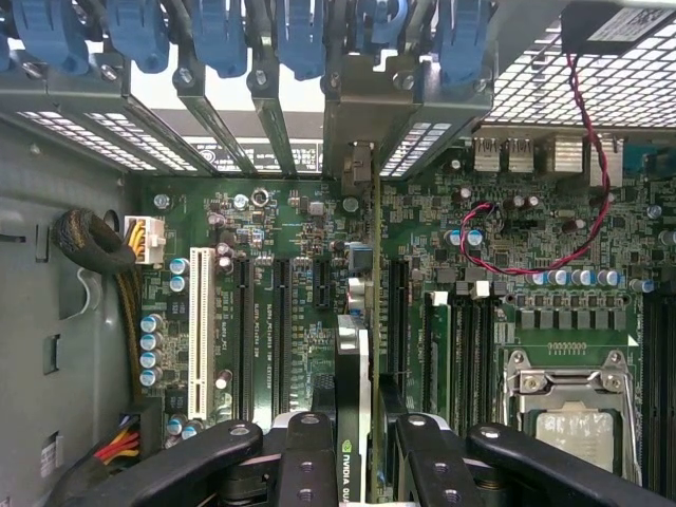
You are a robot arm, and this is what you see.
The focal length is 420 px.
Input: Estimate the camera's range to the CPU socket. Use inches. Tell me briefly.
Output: About 8.7 inches.
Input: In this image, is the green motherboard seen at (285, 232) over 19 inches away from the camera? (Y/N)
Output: N.
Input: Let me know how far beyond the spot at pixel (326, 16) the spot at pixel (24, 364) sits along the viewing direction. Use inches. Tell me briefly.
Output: It's 1.6 inches deeper.
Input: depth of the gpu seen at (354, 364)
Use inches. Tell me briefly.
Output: That's 5.4 inches.
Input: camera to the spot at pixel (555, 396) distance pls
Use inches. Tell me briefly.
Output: It's roughly 8.8 inches from the lens.
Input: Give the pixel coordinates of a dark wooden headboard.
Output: I can't spot any dark wooden headboard.
